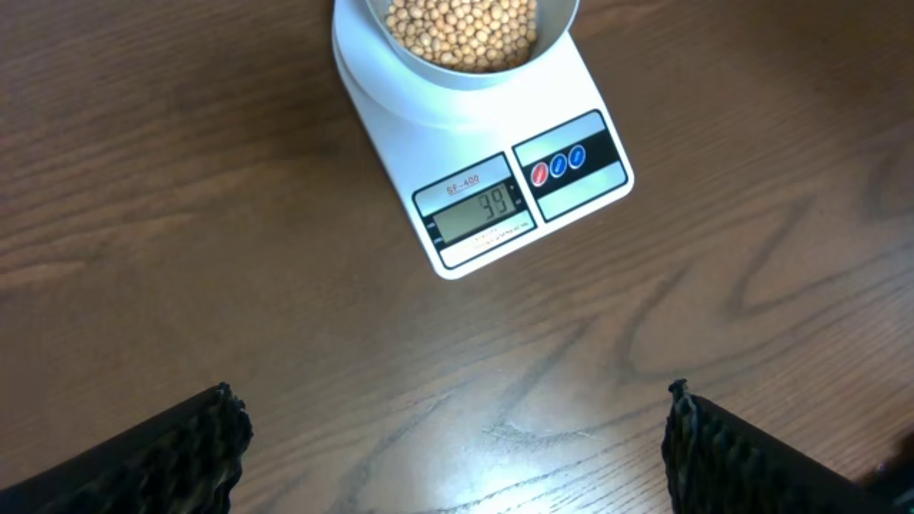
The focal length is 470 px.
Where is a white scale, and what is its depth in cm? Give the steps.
Position in the image: (407, 143)
Edge pixels: (375, 149), (579, 52)
Span in the image = √((579 - 375)² + (149 - 52)²) = 226 px
True span ≈ 15.2 cm
Distance from the camera = focal length · true span / span in the image = 470 · 15.2 / 226 = 31.6 cm
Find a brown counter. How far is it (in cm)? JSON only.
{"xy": [214, 257], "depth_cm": 30.0}
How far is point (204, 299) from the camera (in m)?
0.30
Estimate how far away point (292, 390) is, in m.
0.30
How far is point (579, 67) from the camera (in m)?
0.31
